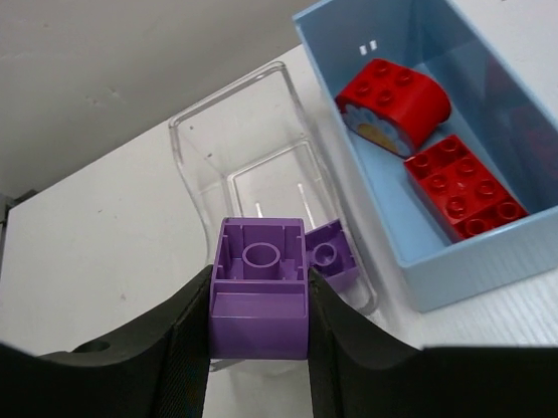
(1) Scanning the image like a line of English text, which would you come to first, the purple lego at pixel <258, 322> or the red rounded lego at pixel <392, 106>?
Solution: The purple lego
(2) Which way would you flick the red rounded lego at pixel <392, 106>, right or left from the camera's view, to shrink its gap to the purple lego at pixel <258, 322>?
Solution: Left
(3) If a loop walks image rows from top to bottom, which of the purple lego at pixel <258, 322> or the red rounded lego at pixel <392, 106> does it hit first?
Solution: The red rounded lego
